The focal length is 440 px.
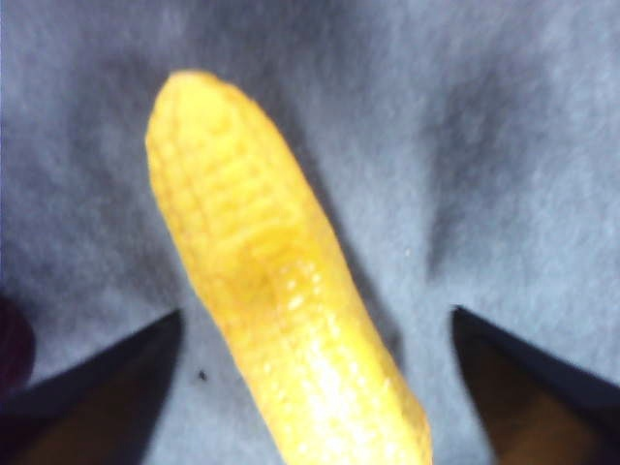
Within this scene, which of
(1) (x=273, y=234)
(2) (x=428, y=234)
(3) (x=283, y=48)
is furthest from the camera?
(2) (x=428, y=234)

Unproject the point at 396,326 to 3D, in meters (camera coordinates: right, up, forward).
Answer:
(0.028, -0.033, 0.153)

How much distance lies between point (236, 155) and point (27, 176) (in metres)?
0.07

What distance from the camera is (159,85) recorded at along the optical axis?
0.12 m

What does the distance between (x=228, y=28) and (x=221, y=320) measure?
0.08m

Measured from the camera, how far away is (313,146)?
132 mm

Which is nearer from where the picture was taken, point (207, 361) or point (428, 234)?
point (207, 361)

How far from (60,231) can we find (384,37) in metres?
0.11

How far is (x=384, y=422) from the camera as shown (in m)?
0.12

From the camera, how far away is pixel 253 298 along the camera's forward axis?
0.342 ft

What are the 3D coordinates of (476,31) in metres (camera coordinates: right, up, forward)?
(0.046, 0.058, 0.127)

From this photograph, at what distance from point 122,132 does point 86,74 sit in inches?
0.67

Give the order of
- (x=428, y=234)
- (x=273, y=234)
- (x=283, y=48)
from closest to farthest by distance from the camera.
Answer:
(x=273, y=234)
(x=283, y=48)
(x=428, y=234)

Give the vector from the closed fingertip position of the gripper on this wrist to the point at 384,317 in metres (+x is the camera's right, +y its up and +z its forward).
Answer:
(0.023, -0.002, 0.019)

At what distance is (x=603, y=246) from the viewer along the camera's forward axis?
153 mm

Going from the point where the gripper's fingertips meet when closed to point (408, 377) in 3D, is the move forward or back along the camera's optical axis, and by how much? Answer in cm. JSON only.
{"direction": "forward", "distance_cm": 2.7}

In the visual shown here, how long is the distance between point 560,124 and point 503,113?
20 millimetres

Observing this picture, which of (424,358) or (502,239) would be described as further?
(502,239)

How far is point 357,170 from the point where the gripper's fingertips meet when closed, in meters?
0.05

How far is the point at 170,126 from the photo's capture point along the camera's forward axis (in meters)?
0.10

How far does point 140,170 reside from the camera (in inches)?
5.03

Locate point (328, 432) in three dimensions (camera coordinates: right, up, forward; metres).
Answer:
(0.003, -0.051, 0.114)

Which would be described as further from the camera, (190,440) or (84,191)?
(84,191)

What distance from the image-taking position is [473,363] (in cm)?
9.5

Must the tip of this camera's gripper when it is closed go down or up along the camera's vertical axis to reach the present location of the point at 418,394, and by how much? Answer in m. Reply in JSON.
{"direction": "down", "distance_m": 0.032}

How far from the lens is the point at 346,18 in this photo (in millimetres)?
122
